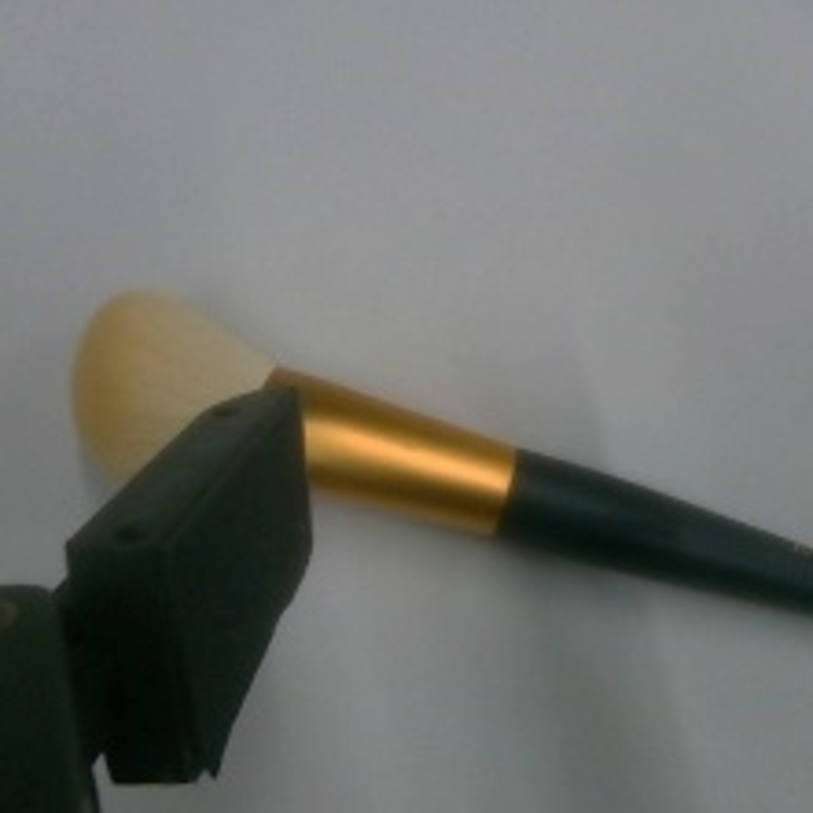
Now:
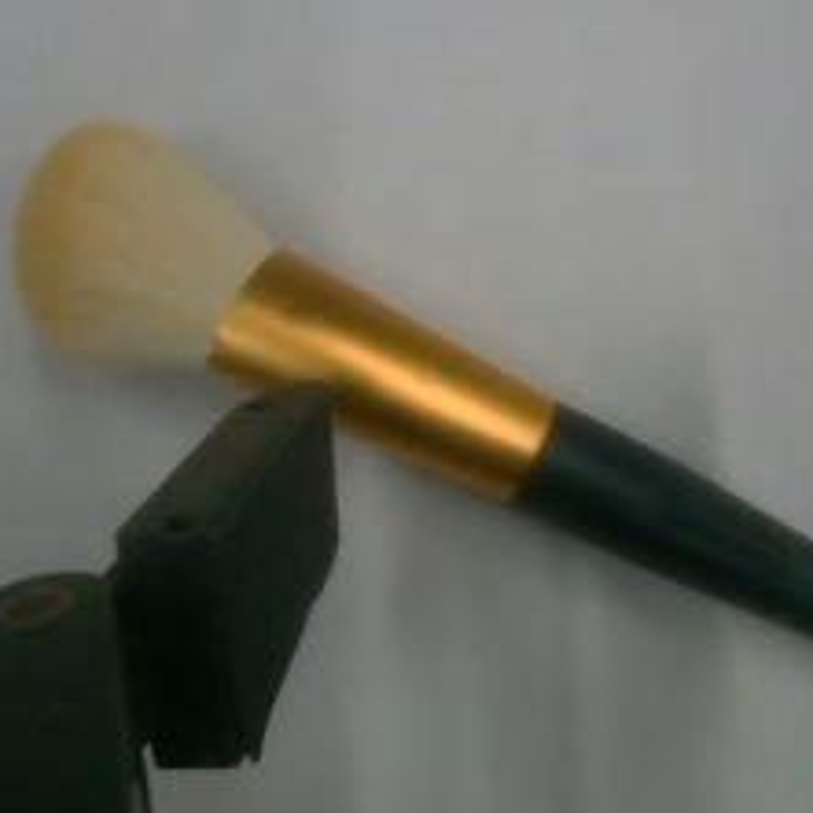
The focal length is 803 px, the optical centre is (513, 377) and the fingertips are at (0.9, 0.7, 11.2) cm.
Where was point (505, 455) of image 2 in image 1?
[483, 496]
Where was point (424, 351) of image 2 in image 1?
[406, 426]
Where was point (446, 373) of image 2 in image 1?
[427, 439]
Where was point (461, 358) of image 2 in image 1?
[437, 426]
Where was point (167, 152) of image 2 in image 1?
[182, 307]
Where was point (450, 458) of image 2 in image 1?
[436, 505]
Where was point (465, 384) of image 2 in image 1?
[443, 445]
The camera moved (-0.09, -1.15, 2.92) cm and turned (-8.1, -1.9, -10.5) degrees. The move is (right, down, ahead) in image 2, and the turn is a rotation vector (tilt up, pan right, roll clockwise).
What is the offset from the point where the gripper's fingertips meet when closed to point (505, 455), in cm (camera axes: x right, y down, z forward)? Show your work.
In image 1: (483, 496)
Lens distortion: small
With the camera's turn undone = (483, 496) rotated by (8.1, 1.9, 10.5) degrees = (499, 377)
Disparity in y = 377 − 455 = -78 px
Pixels from centre = 377 − 377 = 0 px
Depth = (focal length × move down − pixels from centre × move ahead) ÷ disparity = (803 × (-1.15) − 0 × 2.92) ÷ (-78) = (-923.45 − 0) ÷ (-78) = -923.45 ÷ (-78) = 11.8 cm
Right of the camera = (x − centre x) × depth ÷ focal length = (505 − 513) × 11.8 ÷ 803 = -0.1 cm
Down from the camera = (y − centre y) × depth ÷ focal length = (455 − 377) × 11.8 ÷ 803 = 1.1 cm
From the fingertips = (right, down, depth) − fingertips = (-0.1, 1.1, 11.8) − (0.9, 0.7, 11.2) = (-1.0, 0.4, 0.6) cm
If I closed now, would that point be between the fingertips? yes
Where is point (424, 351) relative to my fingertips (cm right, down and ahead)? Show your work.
In image 1: (406, 426)
Lens distortion: small
With the camera's turn undone = (406, 426) rotated by (8.1, 1.9, 10.5) degrees = (436, 295)
Disparity in y = 295 − 351 = -56 px
Pixels from centre = 295 − 377 = -82 px
Depth = (focal length × move down − pixels from centre × move ahead) ÷ disparity = (803 × (-1.15) − (-82) × 2.92) ÷ (-56) = (-923.45 − (-239.44)) ÷ (-56) = -684.01 ÷ (-56) = 12.2 cm
Right of the camera = (x − centre x) × depth ÷ focal length = (424 − 513) × 12.2 ÷ 803 = -1.4 cm
Down from the camera = (y − centre y) × depth ÷ focal length = (351 − 377) × 12.2 ÷ 803 = -0.4 cm
From the fingertips = (right, down, depth) − fingertips = (-1.4, -0.4, 12.2) − (0.9, 0.7, 11.2) = (-2.3, -1.1, 1.0) cm
If I closed now, would that point be between the fingertips? maybe
